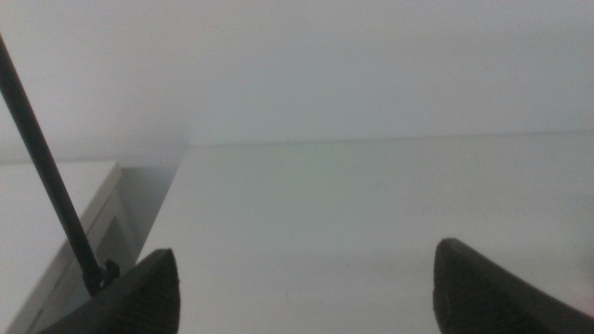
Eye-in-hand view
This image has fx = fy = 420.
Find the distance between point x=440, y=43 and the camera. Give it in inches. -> 23.4 inches.
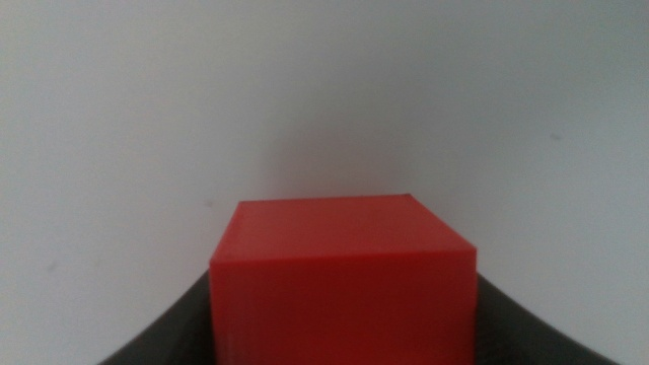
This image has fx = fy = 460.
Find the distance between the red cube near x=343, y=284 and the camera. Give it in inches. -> 3.5 inches.
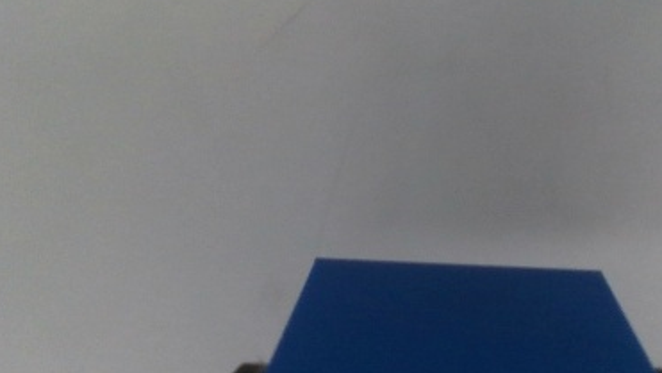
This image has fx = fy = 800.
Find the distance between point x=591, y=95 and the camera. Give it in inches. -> 7.3 inches.
